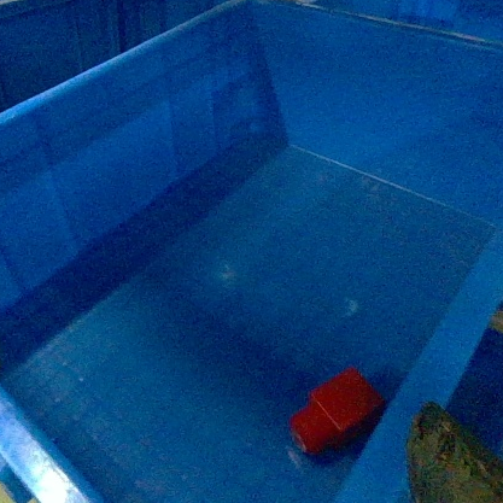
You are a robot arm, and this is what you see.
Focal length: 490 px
[INFO] real length of the red block: 2.5 in
[INFO] point-to-point distance the red block–the blue box: 10.8 in
[INFO] the red block depth from viewpoint: 12.2 in
